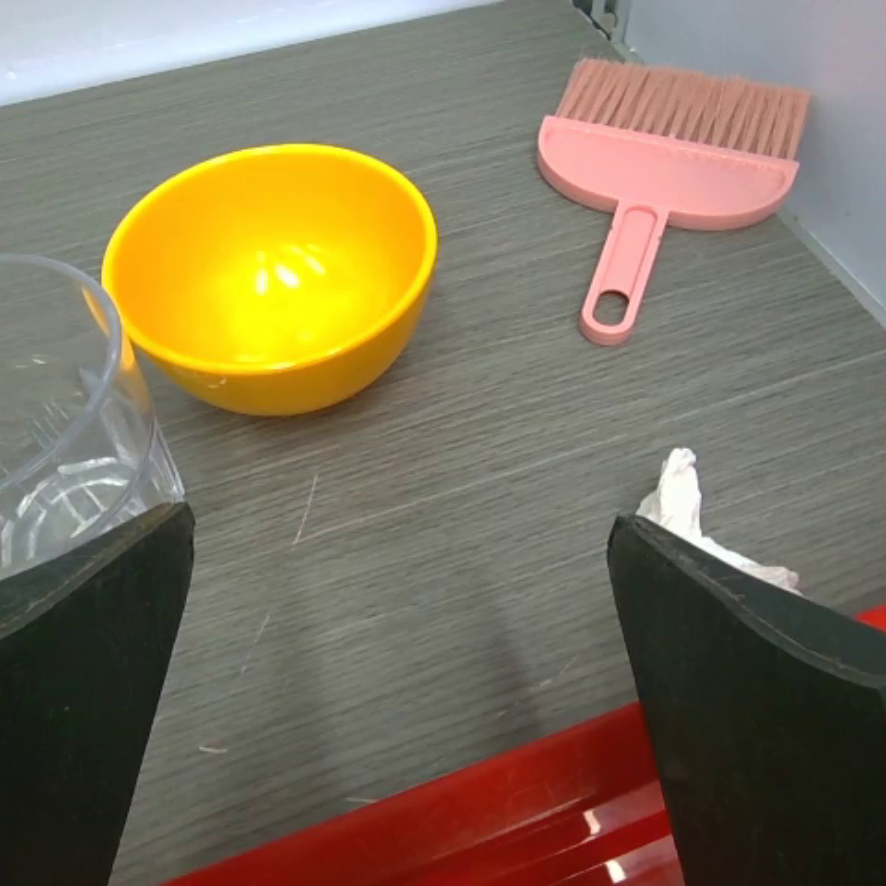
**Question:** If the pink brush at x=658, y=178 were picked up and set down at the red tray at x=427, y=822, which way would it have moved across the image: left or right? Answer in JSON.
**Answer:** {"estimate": "left"}

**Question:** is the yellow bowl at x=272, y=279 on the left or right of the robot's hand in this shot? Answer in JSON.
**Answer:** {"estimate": "left"}

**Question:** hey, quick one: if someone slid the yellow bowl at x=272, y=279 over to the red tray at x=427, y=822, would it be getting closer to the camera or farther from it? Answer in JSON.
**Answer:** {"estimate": "closer"}

